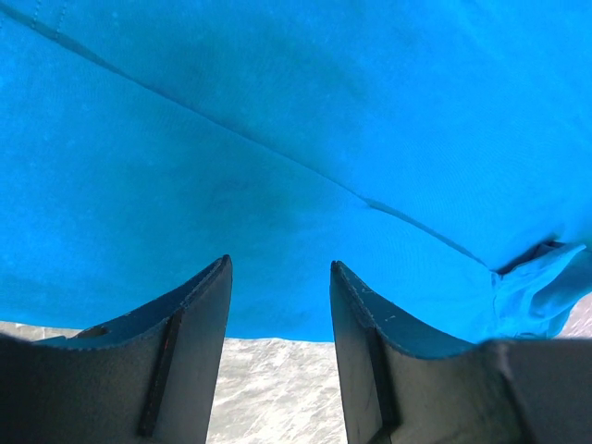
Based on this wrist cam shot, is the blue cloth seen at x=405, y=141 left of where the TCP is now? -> no
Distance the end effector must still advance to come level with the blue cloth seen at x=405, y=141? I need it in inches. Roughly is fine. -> 4 in
